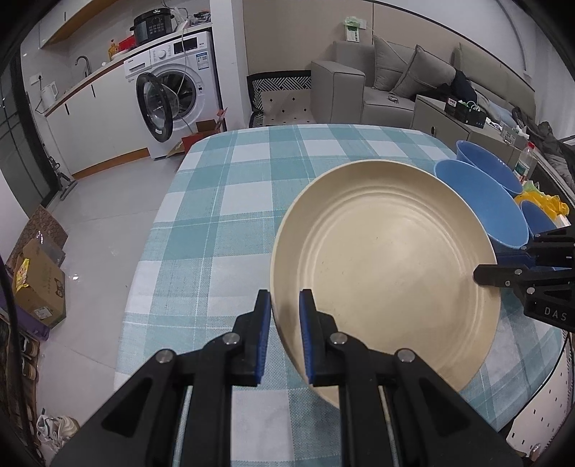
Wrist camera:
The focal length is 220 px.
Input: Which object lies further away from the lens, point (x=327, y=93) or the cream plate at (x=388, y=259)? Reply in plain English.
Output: Point (x=327, y=93) is more distant.
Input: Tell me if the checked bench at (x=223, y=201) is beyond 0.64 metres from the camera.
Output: No.
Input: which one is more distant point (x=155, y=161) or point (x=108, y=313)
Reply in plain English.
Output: Point (x=155, y=161) is further away.
